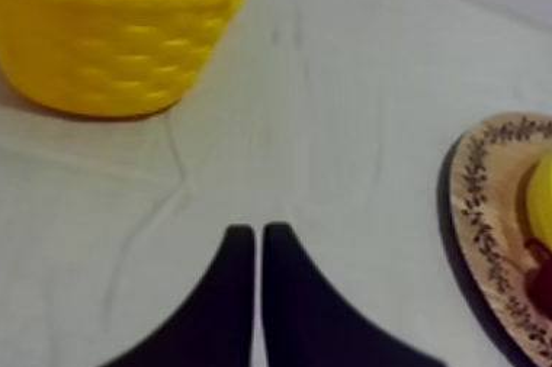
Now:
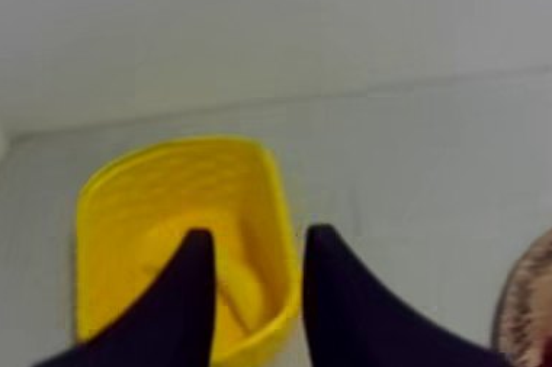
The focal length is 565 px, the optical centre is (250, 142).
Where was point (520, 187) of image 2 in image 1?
[477, 76]
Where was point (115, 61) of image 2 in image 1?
out of view
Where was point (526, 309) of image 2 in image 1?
[480, 166]
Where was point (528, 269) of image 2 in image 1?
[483, 133]
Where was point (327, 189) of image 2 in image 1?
[271, 5]
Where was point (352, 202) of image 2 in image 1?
[295, 22]
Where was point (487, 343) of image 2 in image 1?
[431, 183]
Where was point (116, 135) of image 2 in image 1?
out of view
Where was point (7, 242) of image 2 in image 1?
out of view
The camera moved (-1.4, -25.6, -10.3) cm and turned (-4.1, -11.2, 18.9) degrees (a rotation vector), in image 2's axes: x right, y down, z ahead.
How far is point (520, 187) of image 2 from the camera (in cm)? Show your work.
Match in image 1: (477, 76)
Lens distortion: too large to triangulate
Depth ≈ 60.9 cm
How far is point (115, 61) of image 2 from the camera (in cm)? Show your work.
Match in image 1: out of view, so can't triangulate
Depth ≈ 71.3 cm
